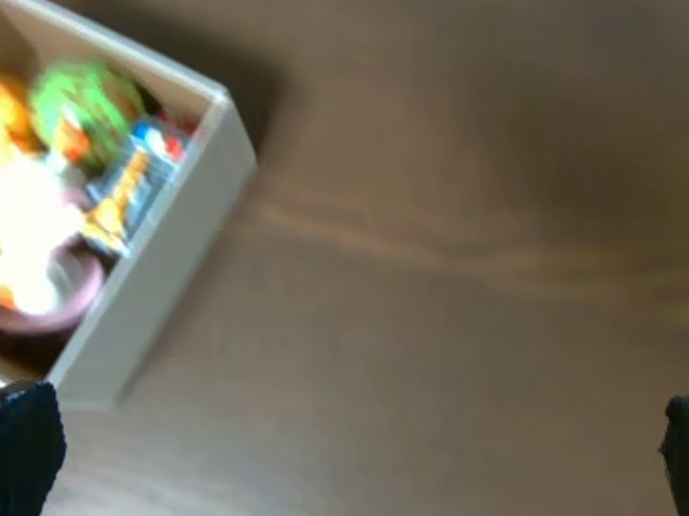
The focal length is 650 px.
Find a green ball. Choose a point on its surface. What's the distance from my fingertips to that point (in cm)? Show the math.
Where the fingertips would meet: pixel (356, 440), depth ≈ 9.5 cm
Green ball: pixel (82, 88), depth ≈ 38.5 cm
Forward = object depth - fingertip depth = 38.5 - 9.5 = 29.0 cm
Right of the fingertips ≈ -16.5 cm
Down from the fingertips ≈ -10.4 cm
Distance = √(forward² + right² + down²) = √(29.0² + (-16.5)² + (-10.4)²) = 34.9 cm
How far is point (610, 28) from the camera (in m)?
0.495
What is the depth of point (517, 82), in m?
0.480
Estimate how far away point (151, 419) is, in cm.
40.6
